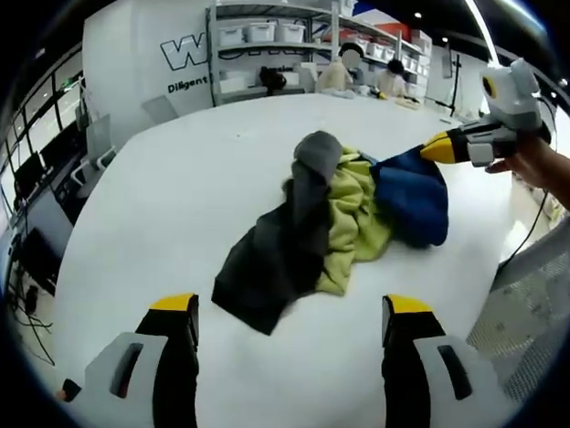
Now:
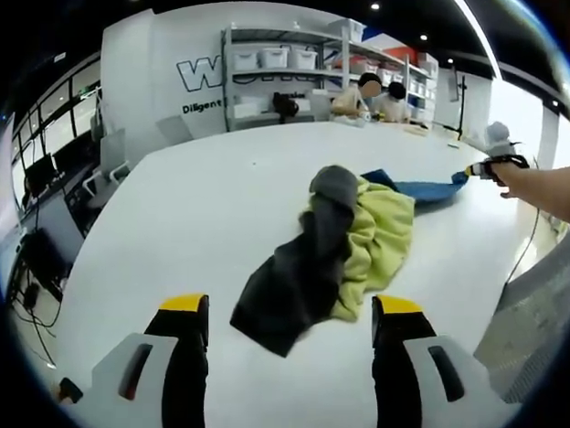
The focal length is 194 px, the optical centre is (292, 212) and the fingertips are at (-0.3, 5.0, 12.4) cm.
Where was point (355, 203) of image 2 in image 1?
[335, 169]
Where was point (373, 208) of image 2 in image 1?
[358, 174]
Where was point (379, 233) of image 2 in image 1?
[366, 200]
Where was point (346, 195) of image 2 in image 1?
[323, 161]
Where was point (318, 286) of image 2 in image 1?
[302, 258]
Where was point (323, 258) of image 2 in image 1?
[300, 228]
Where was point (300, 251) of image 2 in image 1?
[281, 221]
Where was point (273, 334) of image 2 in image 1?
[256, 310]
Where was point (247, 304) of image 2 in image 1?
[227, 278]
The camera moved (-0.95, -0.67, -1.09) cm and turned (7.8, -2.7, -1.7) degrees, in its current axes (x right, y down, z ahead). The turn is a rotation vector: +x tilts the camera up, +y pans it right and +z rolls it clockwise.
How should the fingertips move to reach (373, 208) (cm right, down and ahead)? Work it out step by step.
In image 1: (358, 174)
Lens distortion: small
Without the rotation = (358, 174) rotated by (-7.8, 2.7, 1.7) degrees = (368, 203)
Parallax in x = 368 - 373 = -5 px, too small to triangulate
Depth: about 24.9 cm
Right of the camera: about 11.0 cm
Down from the camera: about -0.6 cm
From the fingertips = (right, down, depth) - fingertips = (11.0, -0.6, 24.9) - (-0.3, 5.0, 12.4) = (11.3, -5.6, 12.5) cm
Is that point where the fingertips would close? no
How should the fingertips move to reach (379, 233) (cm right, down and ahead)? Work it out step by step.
In image 1: (366, 200)
Lens distortion: small
Without the rotation = (366, 200) rotated by (-7.8, 2.7, 1.7) degrees = (377, 229)
Parallax in y = 229 - 233 = -4 px, too small to triangulate
Depth: about 22.5 cm
Right of the camera: about 10.9 cm
Down from the camera: about 2.7 cm
From the fingertips = (right, down, depth) - fingertips = (10.9, 2.7, 22.5) - (-0.3, 5.0, 12.4) = (11.2, -2.3, 10.1) cm
Is that point where the fingertips would close? no
